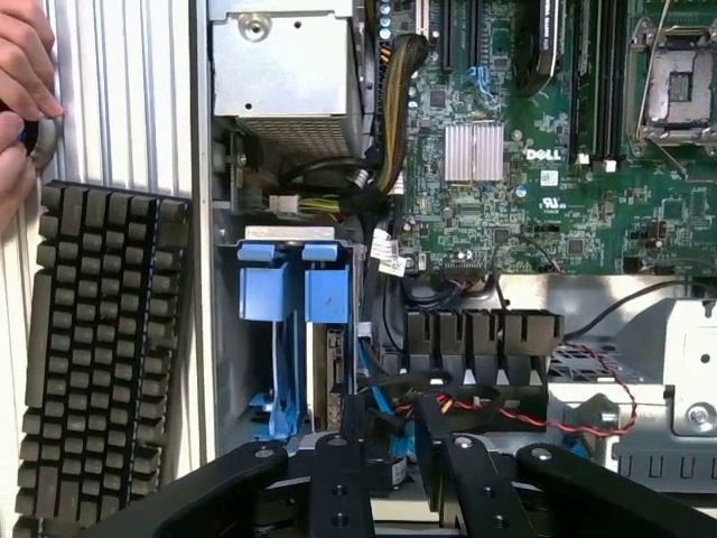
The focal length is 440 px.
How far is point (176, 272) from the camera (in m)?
0.359
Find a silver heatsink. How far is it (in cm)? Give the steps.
Position in the image: (474, 145)
Opposite edges: (445, 152), (503, 152)
Apparent span = 503 − 445 = 58 px
Physical span ≈ 4.4 cm
Depth = focal length × physical span / apparent span = 440 × 4.4 / 58 = 33.4 cm
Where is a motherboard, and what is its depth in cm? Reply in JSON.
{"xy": [564, 117], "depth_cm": 34.0}
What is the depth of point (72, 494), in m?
0.376
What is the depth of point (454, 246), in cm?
35.2
